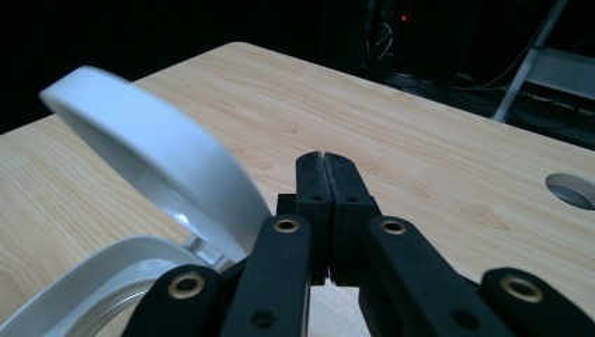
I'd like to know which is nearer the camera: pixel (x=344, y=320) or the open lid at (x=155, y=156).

That would be the open lid at (x=155, y=156).

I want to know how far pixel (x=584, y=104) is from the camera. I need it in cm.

I'd estimate 158.9 cm.

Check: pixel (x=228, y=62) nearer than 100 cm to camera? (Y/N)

Y

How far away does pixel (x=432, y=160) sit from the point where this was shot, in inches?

Roughly 13.0 in from the viewpoint.

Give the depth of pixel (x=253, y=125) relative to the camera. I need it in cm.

Estimated at 37.5 cm.

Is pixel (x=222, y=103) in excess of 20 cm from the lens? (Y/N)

Y

